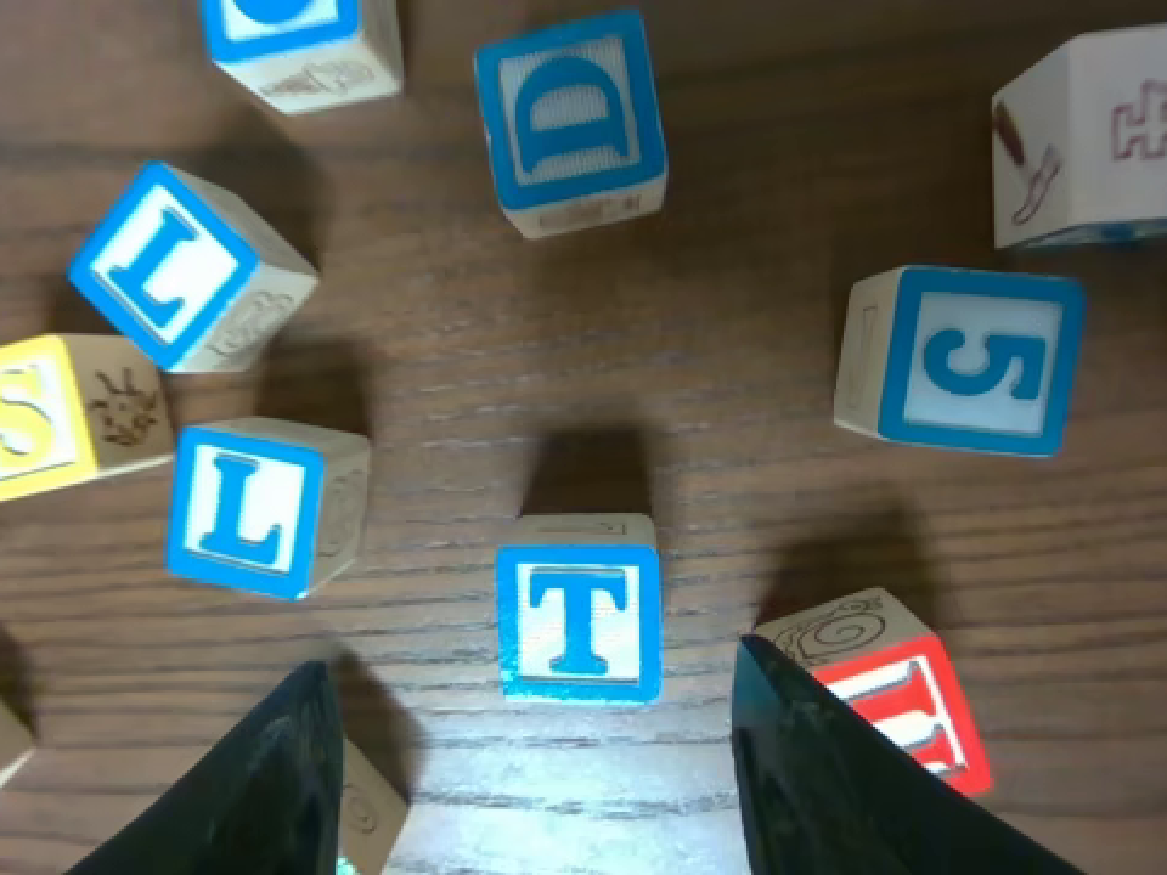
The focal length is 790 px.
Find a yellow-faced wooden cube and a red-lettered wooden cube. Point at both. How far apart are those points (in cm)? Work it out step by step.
Yellow-faced wooden cube: pixel (54, 404), depth ≈ 15.8 cm
Red-lettered wooden cube: pixel (859, 640), depth ≈ 14.5 cm
Offset across the image ≈ 16.2 cm
Depth offset = 15.8 - 14.5 = 1.3 cm
Total distance = sqrt(offset across the image^2 + depth offset^2) = sqrt(16.2^2 + 1.3^2) = 16.3 cm
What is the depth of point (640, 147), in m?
0.138
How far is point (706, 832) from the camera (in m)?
0.177
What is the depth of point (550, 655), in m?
0.148
